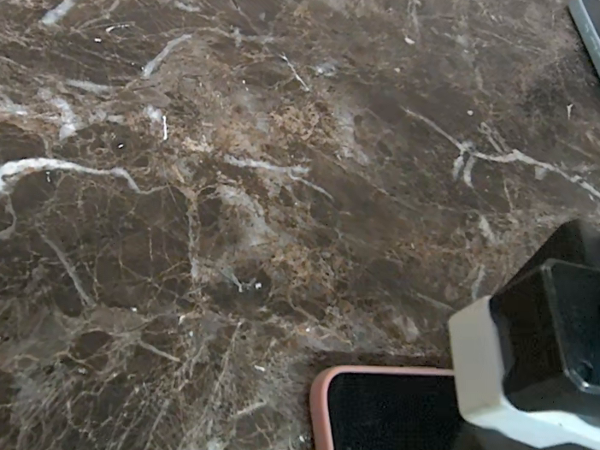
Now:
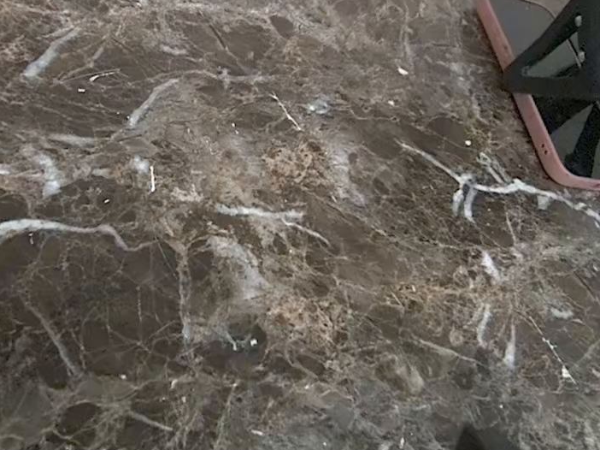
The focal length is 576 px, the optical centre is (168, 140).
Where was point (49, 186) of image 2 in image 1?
[65, 128]
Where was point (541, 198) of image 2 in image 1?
[538, 169]
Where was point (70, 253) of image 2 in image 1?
[85, 192]
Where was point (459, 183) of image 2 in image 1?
[460, 150]
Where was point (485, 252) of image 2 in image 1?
[482, 216]
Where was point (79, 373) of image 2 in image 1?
[93, 303]
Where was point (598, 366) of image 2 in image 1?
hidden
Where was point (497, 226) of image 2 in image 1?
[494, 192]
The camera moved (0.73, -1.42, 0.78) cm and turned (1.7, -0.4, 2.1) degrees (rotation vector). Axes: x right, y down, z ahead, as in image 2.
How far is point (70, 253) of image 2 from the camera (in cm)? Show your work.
Match in image 1: (85, 192)
Lens distortion: small, but non-square pixels can throw off triangulation
Depth ≈ 23.5 cm
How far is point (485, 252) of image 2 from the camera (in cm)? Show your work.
Match in image 1: (482, 216)
Lens distortion: small, but non-square pixels can throw off triangulation
Depth ≈ 31.4 cm
